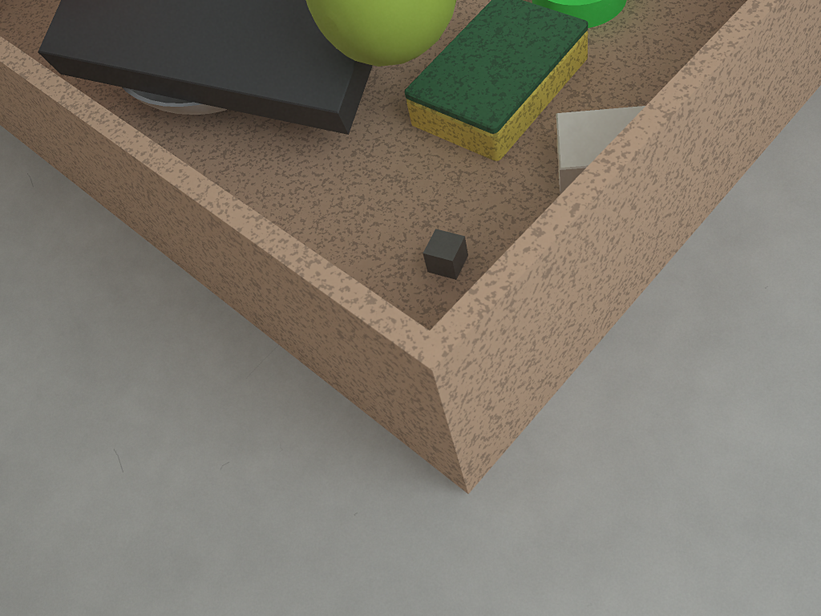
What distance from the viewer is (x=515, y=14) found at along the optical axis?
52.7 cm

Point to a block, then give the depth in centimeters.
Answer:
(446, 253), 44.7 centimeters

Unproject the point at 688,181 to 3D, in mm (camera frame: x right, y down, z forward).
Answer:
(134, -61, 401)

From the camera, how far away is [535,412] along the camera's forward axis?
1.331 ft

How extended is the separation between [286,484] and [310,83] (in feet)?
0.752

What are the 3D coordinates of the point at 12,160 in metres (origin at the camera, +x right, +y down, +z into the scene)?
(-0.277, -0.102, 0.580)

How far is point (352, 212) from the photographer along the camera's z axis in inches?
19.59

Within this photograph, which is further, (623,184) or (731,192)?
(731,192)

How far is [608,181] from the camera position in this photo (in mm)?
328

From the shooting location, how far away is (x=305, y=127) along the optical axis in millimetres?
546

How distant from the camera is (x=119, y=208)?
0.502 metres

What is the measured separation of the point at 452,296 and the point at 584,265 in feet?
0.368

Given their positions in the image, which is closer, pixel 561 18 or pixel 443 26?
pixel 443 26

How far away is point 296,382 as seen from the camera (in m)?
0.442

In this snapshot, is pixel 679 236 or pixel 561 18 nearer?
pixel 679 236

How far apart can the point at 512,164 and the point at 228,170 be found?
0.181 m

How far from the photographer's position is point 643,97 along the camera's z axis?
51.1 centimetres

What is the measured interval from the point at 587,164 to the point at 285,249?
0.196m
